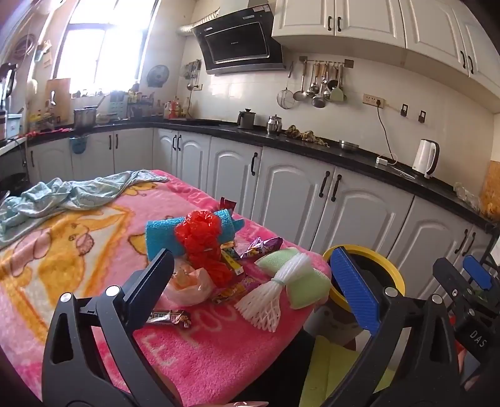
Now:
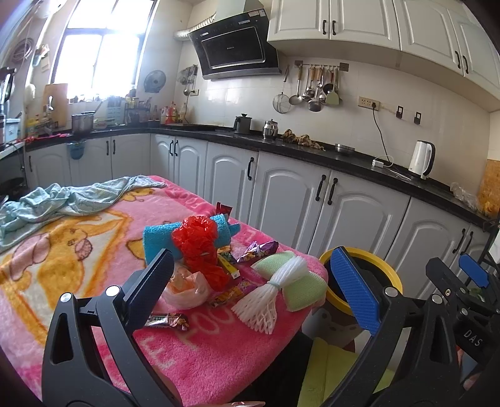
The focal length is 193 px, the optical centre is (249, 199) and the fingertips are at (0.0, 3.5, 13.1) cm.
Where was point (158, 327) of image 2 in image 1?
[160, 324]
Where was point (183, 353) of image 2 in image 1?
[184, 350]
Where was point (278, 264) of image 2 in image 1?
[282, 260]
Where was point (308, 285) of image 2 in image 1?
[312, 283]
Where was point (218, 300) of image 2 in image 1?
[221, 296]
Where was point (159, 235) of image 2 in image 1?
[162, 230]
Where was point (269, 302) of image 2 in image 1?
[272, 300]
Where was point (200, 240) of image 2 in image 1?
[204, 235]
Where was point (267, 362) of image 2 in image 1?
[270, 360]
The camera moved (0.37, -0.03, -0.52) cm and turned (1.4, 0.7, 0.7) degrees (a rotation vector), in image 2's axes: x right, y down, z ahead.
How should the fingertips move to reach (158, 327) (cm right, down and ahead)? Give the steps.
Same point in image 1: (160, 324)
Lens distortion: too large to triangulate
Estimated depth ~ 20.1 cm
Right of the camera ~ -12.6 cm
Down from the camera ~ 17.7 cm
From the fingertips = (right, down, depth) - fingertips = (-12.6, 17.7, 20.1) - (0.0, 3.5, 13.1) = (-12.6, 14.2, 7.0) cm
Between the fingers? no
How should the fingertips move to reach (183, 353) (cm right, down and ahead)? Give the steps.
Same point in image 1: (184, 350)
Lens distortion: too large to triangulate
Estimated depth ~ 17.5 cm
Right of the camera ~ -8.4 cm
Down from the camera ~ 19.5 cm
From the fingertips = (right, down, depth) - fingertips = (-8.4, 19.5, 17.5) - (0.0, 3.5, 13.1) = (-8.4, 16.0, 4.4) cm
Between the fingers? no
